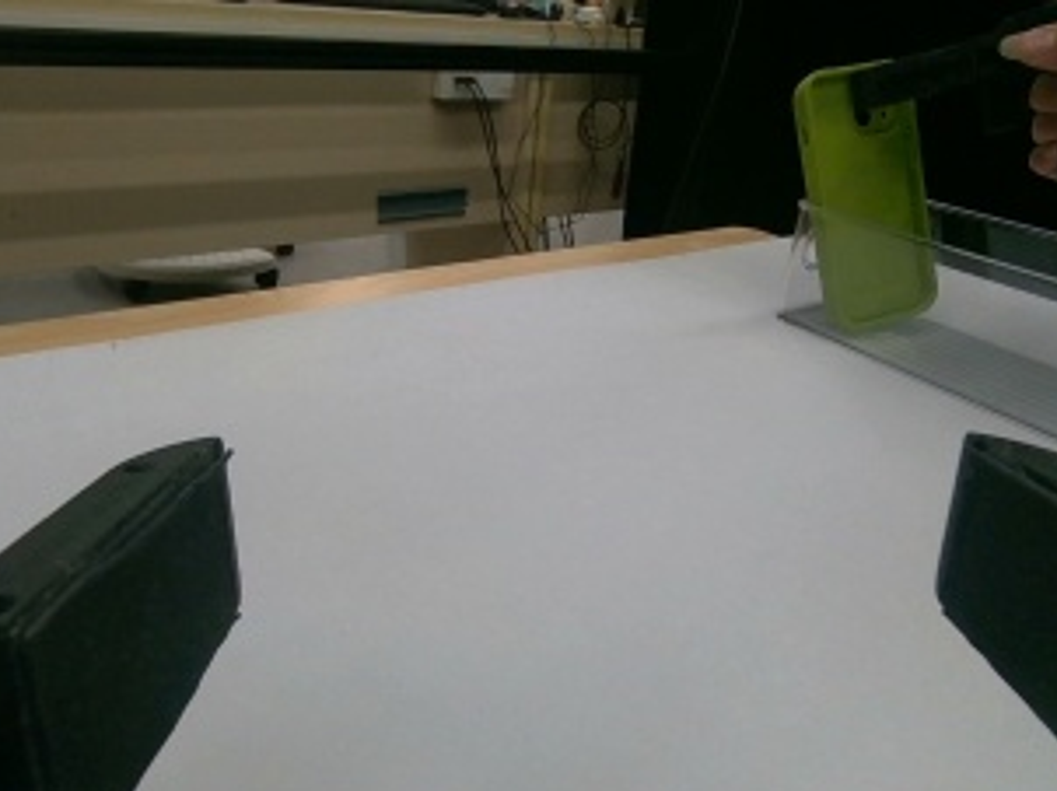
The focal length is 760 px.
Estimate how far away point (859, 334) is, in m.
0.442
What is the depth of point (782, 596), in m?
0.252
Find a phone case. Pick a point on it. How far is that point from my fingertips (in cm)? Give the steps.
Where the fingertips would meet: at (569, 470), depth ~ 11.4 cm
Phone case: at (855, 148), depth ~ 45.9 cm
Ahead = object depth - fingertip depth = 45.9 - 11.4 = 34.5 cm
Right of the fingertips ~ 20.3 cm
Down from the fingertips ~ -17.2 cm
Straight-line distance = sqrt(ahead**2 + right**2 + down**2) = sqrt(34.5**2 + 20.3**2 + (-17.2)**2) = 43.6 cm
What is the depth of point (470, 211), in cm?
167.9
